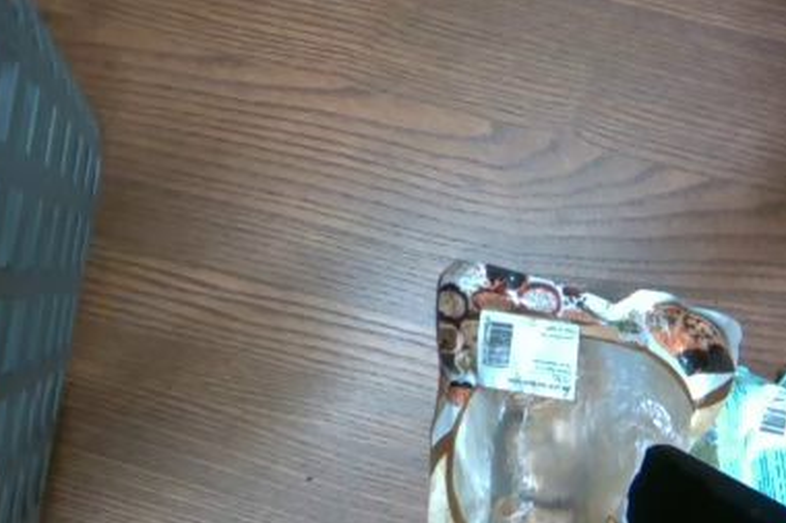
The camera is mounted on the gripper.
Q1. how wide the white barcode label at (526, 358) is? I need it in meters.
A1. 0.048 meters

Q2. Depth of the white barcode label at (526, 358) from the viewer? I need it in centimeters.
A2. 33.9 centimeters

